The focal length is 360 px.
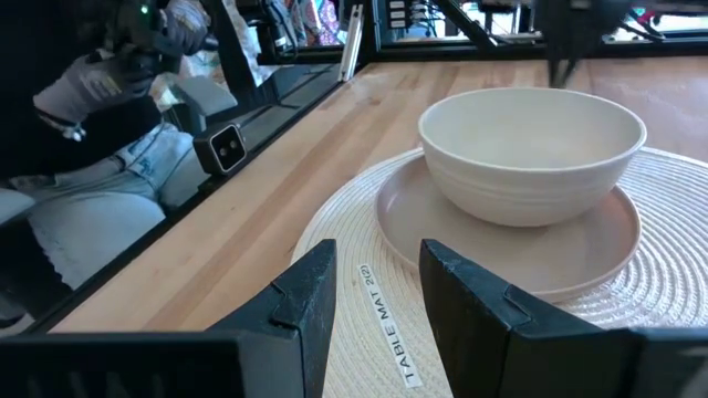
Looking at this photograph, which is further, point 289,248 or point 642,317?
point 289,248

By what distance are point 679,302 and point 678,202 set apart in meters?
0.107

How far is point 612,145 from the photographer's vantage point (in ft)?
0.853

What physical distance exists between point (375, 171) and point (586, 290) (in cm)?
21.6

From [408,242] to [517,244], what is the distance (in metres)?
0.080

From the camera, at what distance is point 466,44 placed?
663 millimetres

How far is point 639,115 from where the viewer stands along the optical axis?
399mm

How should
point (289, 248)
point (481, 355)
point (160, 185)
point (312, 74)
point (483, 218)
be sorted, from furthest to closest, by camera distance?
point (312, 74) > point (160, 185) > point (289, 248) > point (483, 218) > point (481, 355)

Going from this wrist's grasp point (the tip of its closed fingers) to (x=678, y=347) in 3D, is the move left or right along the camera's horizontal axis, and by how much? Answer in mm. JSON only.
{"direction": "right", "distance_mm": 21}

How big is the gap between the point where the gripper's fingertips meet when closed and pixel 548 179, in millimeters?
147

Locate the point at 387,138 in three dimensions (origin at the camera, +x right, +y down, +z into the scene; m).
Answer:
(0.043, -0.072, 0.437)

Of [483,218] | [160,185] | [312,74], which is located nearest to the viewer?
[483,218]

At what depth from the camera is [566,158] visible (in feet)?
0.987

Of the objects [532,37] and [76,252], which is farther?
[532,37]

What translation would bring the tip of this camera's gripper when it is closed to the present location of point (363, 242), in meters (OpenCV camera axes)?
(-0.001, 0.017, 0.182)

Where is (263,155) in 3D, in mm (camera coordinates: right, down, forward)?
(-109, -53, 447)

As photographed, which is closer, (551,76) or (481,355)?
(481,355)

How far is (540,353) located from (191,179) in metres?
0.421

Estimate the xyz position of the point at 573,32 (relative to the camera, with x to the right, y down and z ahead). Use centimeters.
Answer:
(19.0, -14.2, 30.6)

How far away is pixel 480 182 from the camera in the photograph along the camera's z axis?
228 millimetres

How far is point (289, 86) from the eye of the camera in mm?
673

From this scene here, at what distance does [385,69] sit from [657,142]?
0.450 metres

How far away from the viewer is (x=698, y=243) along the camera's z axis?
9.52 inches

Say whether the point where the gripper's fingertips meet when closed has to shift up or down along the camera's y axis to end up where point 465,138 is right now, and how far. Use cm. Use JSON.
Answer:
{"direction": "up", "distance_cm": 7.2}

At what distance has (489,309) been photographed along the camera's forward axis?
6.5cm

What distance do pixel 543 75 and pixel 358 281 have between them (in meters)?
0.470

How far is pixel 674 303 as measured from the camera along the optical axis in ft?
0.687
